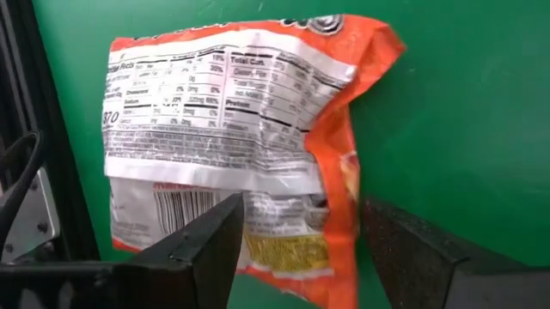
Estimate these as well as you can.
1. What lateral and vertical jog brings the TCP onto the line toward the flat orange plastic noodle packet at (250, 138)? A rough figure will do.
Left: 2 centimeters / up: 3 centimeters
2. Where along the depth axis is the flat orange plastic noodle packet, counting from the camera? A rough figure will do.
Roughly 10 centimeters
